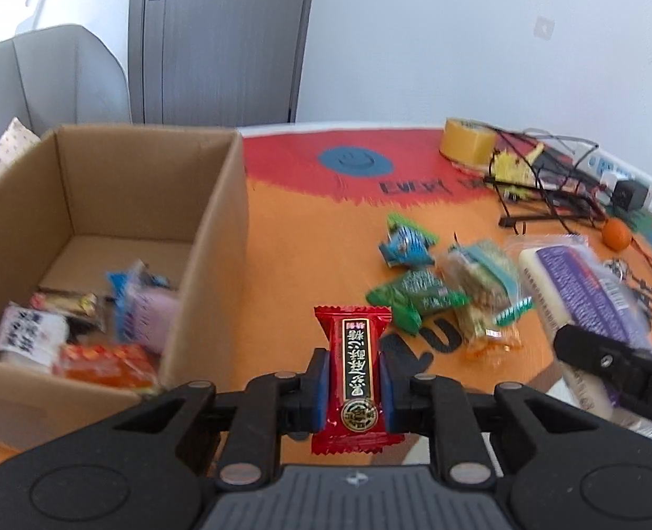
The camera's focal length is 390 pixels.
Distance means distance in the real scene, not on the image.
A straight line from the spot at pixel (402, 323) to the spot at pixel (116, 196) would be 9.2in long.
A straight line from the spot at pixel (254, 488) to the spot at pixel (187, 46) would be 76.5in long.
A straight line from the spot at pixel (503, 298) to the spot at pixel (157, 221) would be 10.4in long.
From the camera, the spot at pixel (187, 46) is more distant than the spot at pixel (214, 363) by 54.6in.
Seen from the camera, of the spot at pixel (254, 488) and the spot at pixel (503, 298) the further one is the spot at pixel (503, 298).
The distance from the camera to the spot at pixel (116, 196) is 10.7in.
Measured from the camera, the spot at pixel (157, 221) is 11.4in away.
